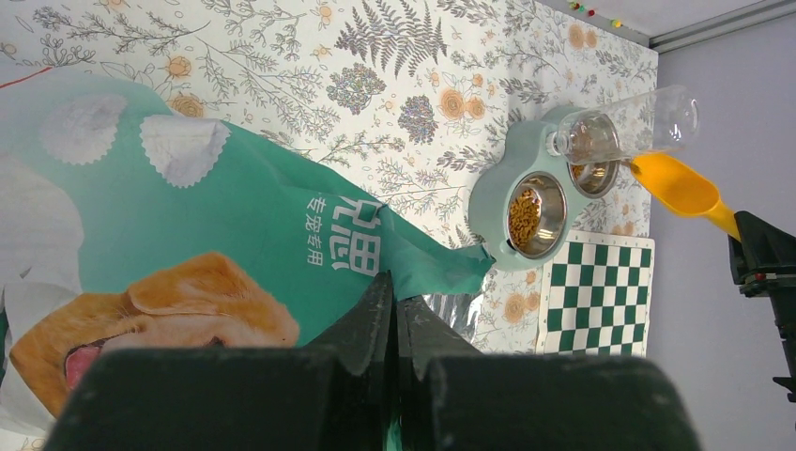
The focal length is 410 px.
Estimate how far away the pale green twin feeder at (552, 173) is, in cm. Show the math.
Real size ≈ 25.1 cm
Edge pixels: (481, 234), (649, 93)
Apparent size = √((649 − 481)² + (234 − 93)²) = 219 px
Depth = focal length × real size ÷ apparent size = 410 × 25.1 ÷ 219 = 47.0 cm
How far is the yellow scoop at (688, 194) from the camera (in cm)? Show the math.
Real size ≈ 6.5 cm
Edge pixels: (676, 214), (701, 176)
Apparent size = √((701 − 676)² + (214 − 176)²) = 45 px
Depth = focal length × real size ÷ apparent size = 410 × 6.5 ÷ 45 = 59.2 cm
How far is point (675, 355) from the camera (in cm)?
79.8
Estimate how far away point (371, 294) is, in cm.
11.7
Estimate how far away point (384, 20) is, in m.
0.48
